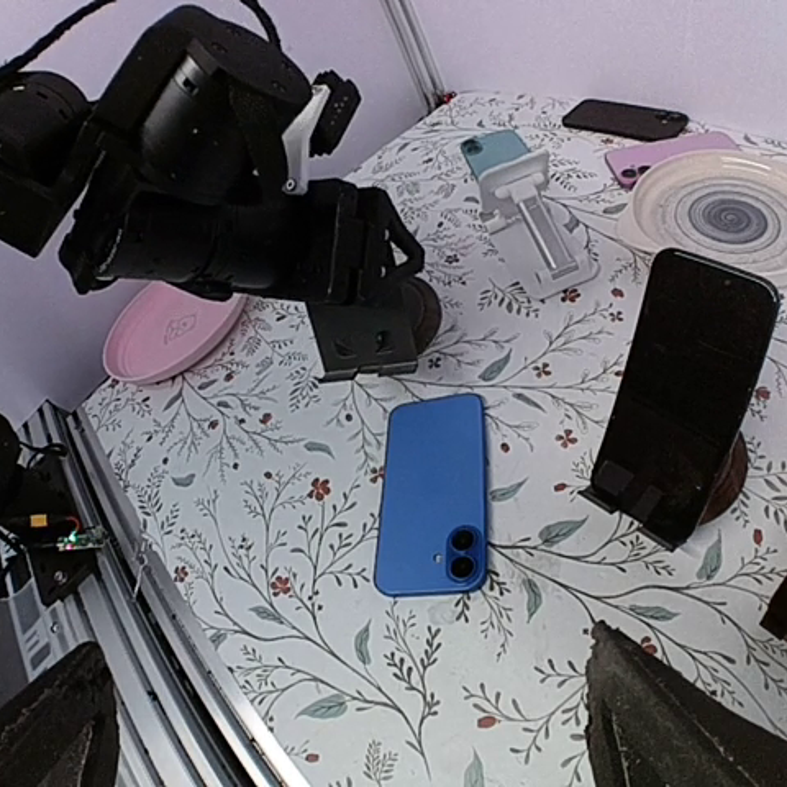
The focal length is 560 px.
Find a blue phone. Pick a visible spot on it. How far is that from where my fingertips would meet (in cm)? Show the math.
Where the fingertips would meet: at (350, 675), depth ≈ 9.3 cm
Blue phone: at (433, 499), depth ≈ 35.5 cm
Forward = object depth - fingertip depth = 35.5 - 9.3 = 26.2 cm
Right of the fingertips ≈ 5.7 cm
Down from the fingertips ≈ 1.9 cm
Straight-line distance = sqrt(forward^2 + right^2 + down^2) = sqrt(26.2^2 + 5.7^2 + 1.9^2) = 26.9 cm
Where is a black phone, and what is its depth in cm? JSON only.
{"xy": [645, 123], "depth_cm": 51.9}
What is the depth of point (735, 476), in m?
0.269
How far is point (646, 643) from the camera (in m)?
0.246
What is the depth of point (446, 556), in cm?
32.1
